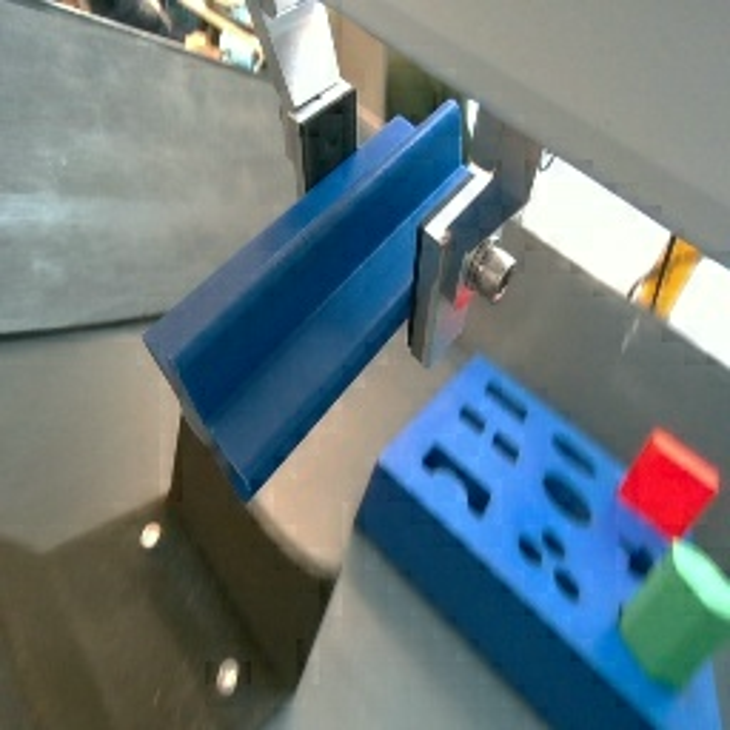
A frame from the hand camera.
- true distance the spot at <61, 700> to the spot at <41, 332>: 0.234 m
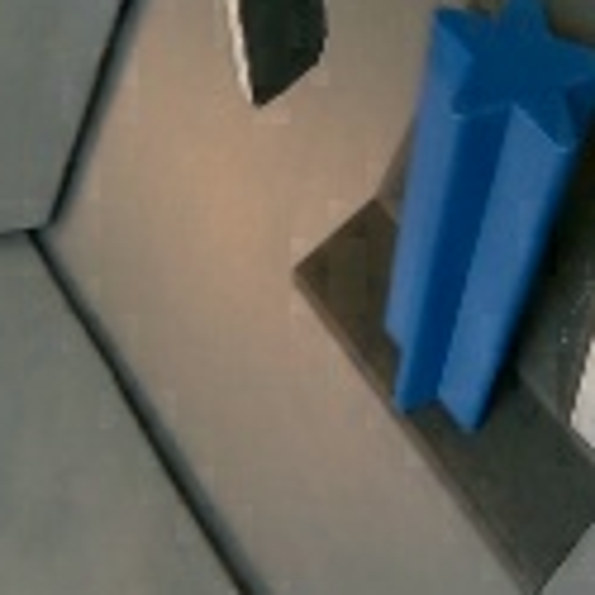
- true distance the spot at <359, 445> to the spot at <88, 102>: 0.197 m
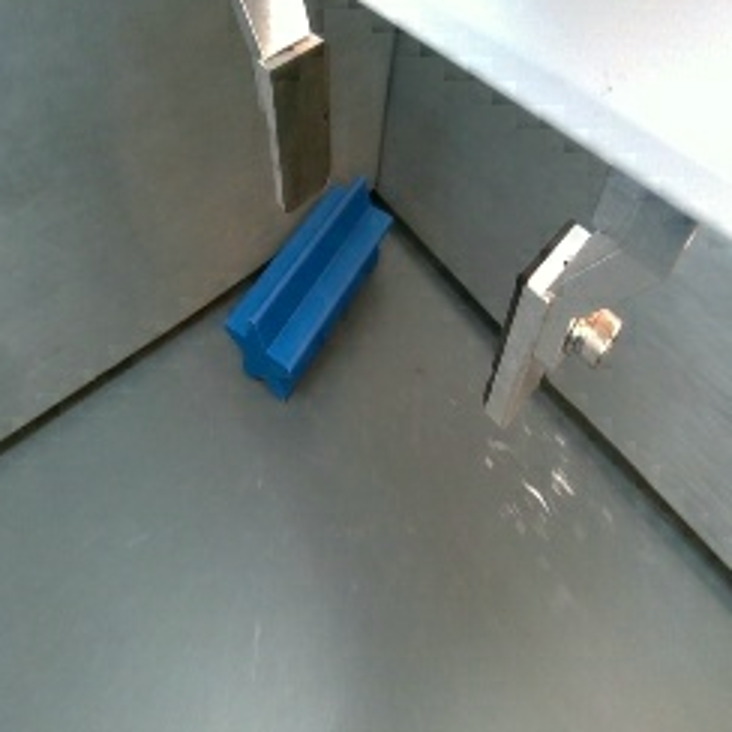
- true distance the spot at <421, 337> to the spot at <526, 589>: 0.115 m
